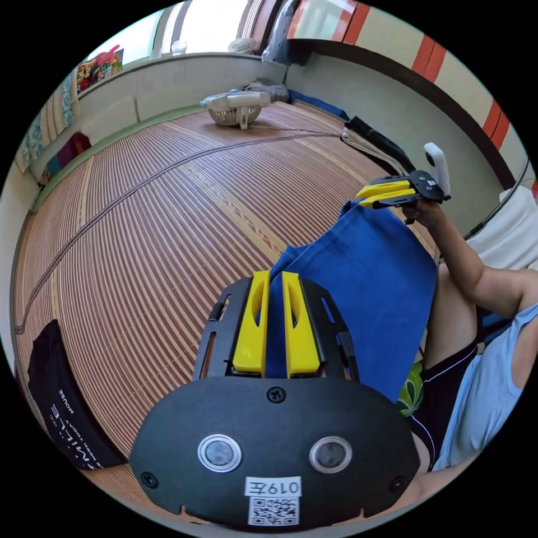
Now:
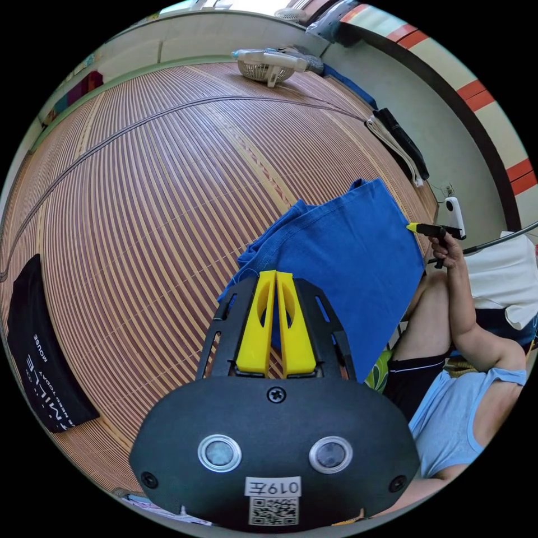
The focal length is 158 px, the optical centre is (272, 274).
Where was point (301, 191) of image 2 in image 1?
[289, 235]
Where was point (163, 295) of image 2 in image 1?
[174, 360]
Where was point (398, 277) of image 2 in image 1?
[410, 290]
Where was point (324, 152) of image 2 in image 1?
[306, 185]
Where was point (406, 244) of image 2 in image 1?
[410, 251]
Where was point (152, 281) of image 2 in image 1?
[163, 348]
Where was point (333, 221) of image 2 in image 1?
[327, 256]
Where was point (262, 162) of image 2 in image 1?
[246, 215]
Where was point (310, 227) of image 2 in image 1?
[305, 270]
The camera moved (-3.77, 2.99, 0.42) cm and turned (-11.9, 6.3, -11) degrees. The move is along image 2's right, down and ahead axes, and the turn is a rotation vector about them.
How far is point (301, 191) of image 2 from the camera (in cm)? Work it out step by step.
Same point in image 1: (289, 235)
Lens distortion: too large to triangulate
Depth by eye ≈ 30.8 cm
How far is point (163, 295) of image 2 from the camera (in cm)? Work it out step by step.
Same point in image 1: (174, 360)
Lens distortion: too large to triangulate
Depth by eye ≈ 19.7 cm
